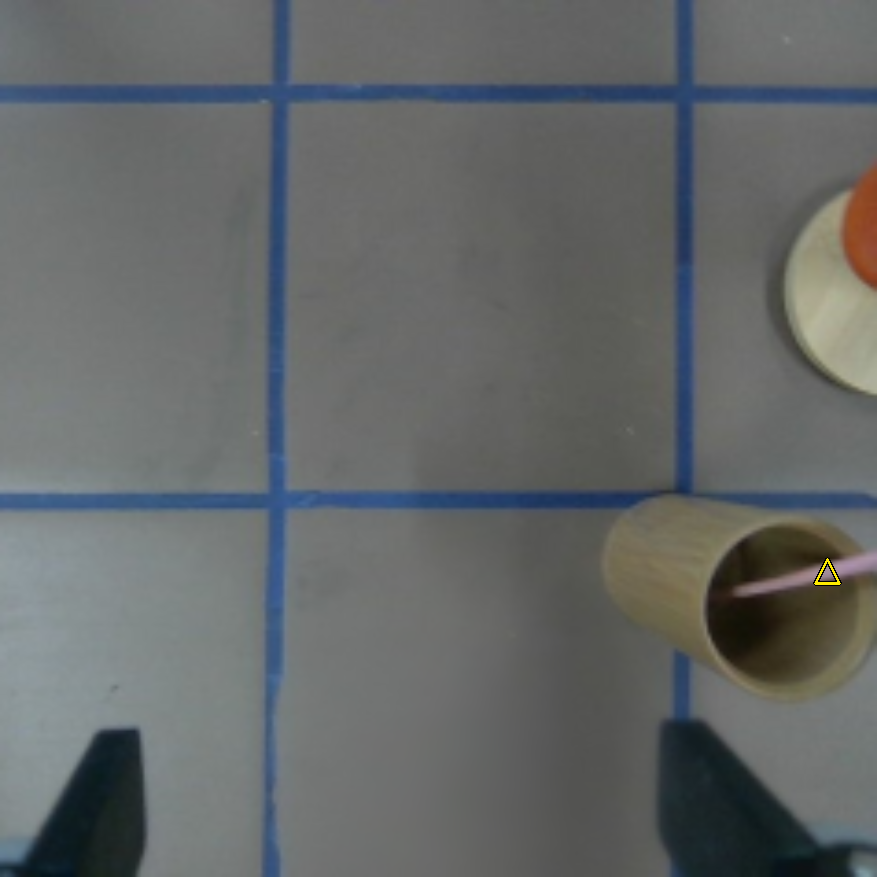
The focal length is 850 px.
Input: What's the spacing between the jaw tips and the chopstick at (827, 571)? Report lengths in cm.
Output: 31 cm
